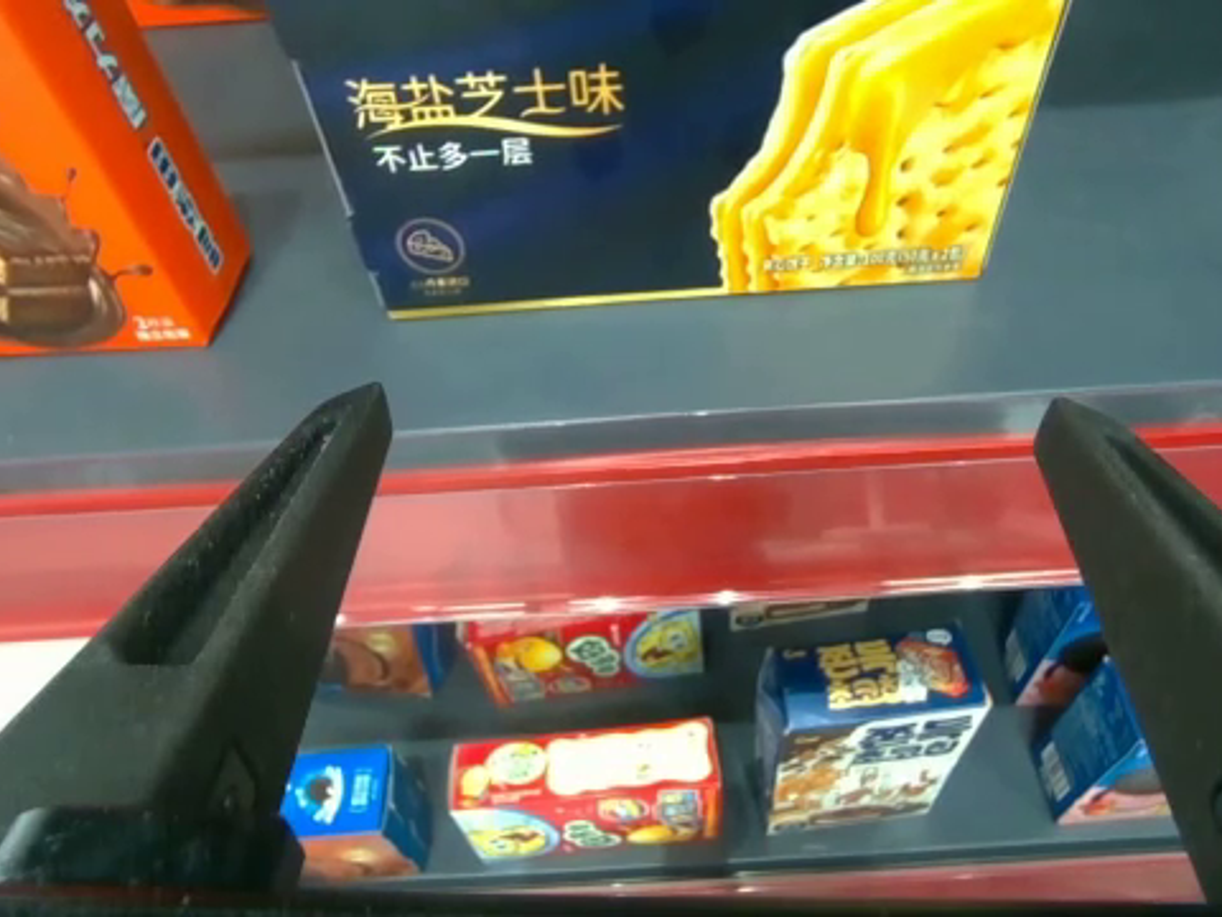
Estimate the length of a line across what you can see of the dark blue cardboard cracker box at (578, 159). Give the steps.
Real size ≈ 19.9 cm
Edges: (329, 159), (1017, 159)
Apparent size = 1017 - 329 = 688 px
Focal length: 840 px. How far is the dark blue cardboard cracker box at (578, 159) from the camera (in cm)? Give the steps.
Distance = focal length × real size / apparent size = 840 × 19.9 / 688 = 24.3 cm
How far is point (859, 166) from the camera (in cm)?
24.4
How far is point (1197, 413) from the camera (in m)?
0.246
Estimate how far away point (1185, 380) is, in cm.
25.0
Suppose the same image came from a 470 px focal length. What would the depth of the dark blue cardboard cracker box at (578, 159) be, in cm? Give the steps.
Distance = focal length × real size / apparent size = 470 × 19.9 / 688 = 13.6 cm
